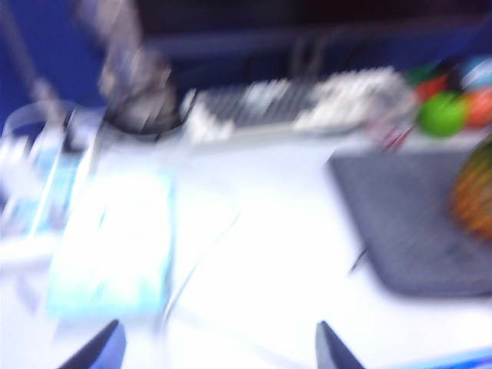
The pineapple at pixel (473,197) sideways from the fingers: how far in cm? Answer: Maybe 27.6 centimeters right.
Along the gripper's pointing direction, would the pineapple at pixel (473,197) lie beyond a 20 centimeters advance? Answer: Yes.
Moving forward 70 centimeters along where it's aimed, does the hand stay short of the gray bag at pixel (407,223)? Answer: No.
Give the lateral move that would center the gripper on the gray bag at pixel (407,223). (Unit: cm) Answer: 20.5 centimeters right, more or less.
